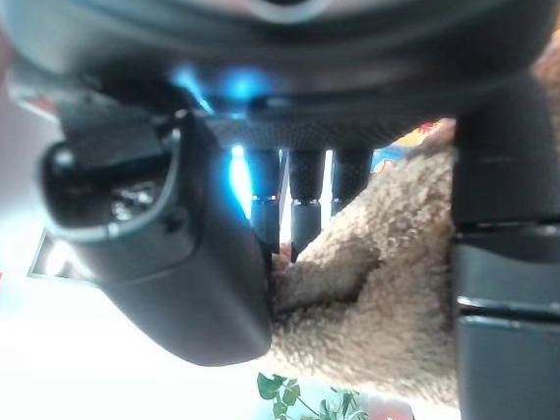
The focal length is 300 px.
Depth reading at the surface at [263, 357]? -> 9 centimetres
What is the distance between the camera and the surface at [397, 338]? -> 8 centimetres
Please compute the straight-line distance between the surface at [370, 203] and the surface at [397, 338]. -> 4 centimetres
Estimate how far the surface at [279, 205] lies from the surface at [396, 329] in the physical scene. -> 7 centimetres
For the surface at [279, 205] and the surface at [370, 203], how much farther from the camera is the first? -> 5 centimetres
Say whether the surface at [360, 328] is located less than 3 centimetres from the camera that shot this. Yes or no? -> no
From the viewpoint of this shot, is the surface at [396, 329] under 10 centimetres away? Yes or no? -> yes
